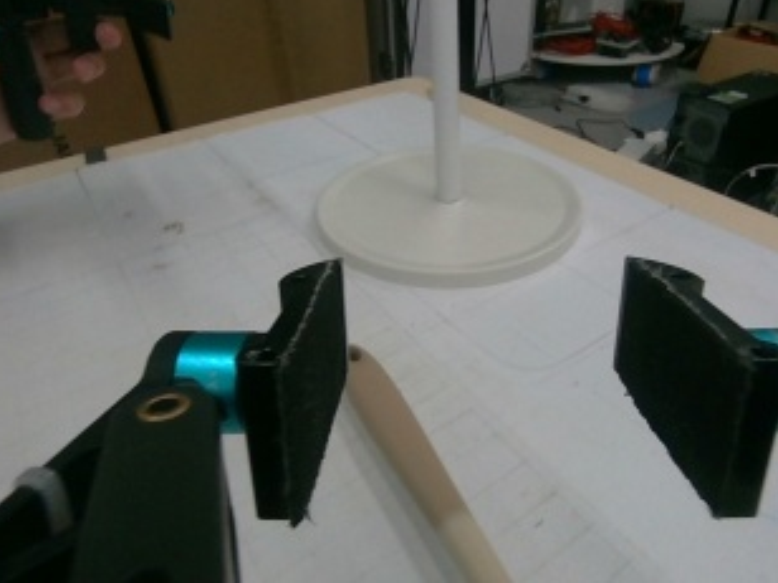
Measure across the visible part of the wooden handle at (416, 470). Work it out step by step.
Real span ≈ 1.7 cm
Opposite edges: (404, 479), (439, 457)
Apparent span = √((439 − 404)² + (479 − 457)²) = 41 px
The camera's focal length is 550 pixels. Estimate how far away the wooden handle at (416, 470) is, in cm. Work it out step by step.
Depth = focal length × real span ÷ apparent span = 550 × 1.7 ÷ 41 = 22.8 cm
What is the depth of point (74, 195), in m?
0.490
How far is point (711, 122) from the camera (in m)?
1.503
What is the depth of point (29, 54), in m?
0.352
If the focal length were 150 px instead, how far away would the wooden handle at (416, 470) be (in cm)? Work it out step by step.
Depth = focal length × real span ÷ apparent span = 150 × 1.7 ÷ 41 = 6.2 cm
